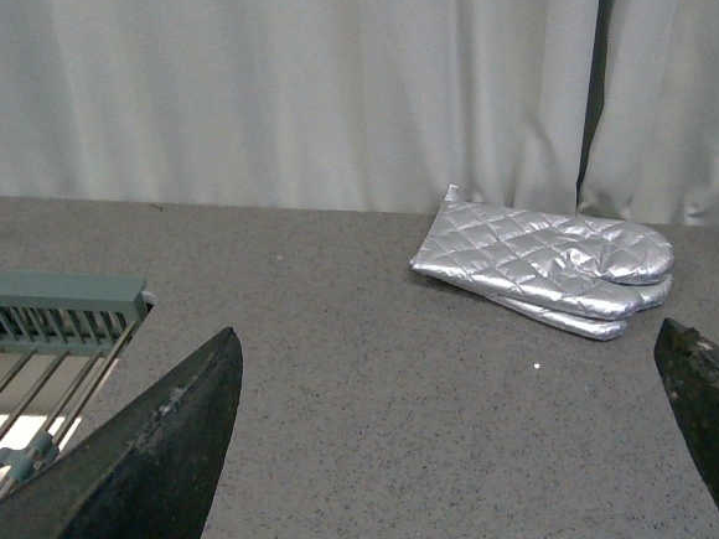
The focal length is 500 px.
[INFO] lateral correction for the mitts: right
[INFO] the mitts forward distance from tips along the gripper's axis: 36 centimetres
